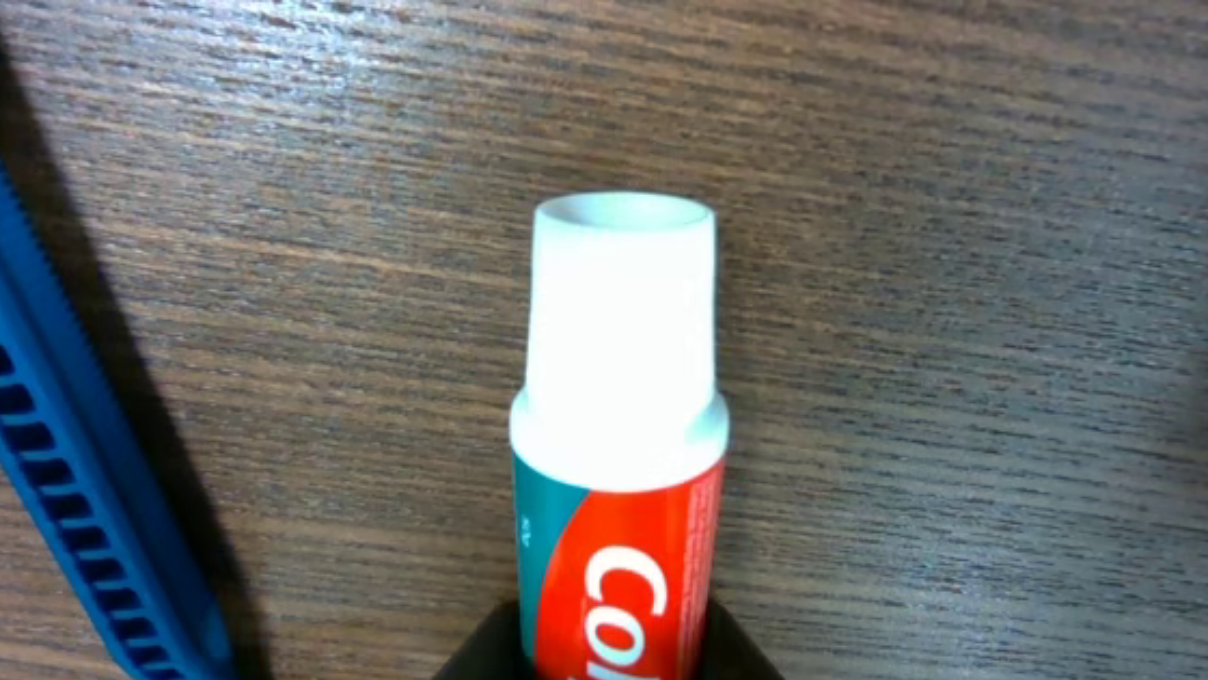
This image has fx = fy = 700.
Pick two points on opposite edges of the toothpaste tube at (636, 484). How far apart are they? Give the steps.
Physical span ≈ 2.0 cm
Edges: (516, 484), (719, 484)
Span in pixels = 719 − 516 = 203 px
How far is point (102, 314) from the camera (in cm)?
7.8
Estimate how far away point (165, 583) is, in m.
0.09
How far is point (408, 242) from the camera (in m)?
0.07
